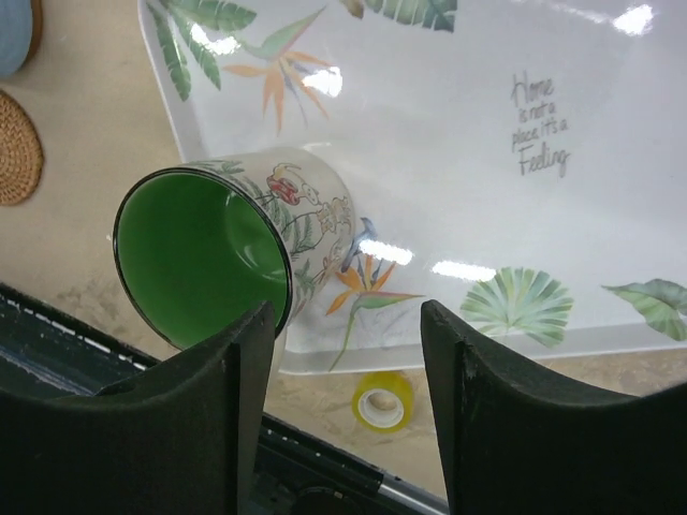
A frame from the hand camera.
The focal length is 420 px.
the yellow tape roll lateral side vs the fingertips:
right
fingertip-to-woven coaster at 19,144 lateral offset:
left by 27.2 centimetres
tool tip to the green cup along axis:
12.1 centimetres
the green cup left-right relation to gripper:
left
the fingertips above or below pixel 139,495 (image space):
above
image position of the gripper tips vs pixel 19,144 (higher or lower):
lower
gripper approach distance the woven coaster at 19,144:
21.2 centimetres
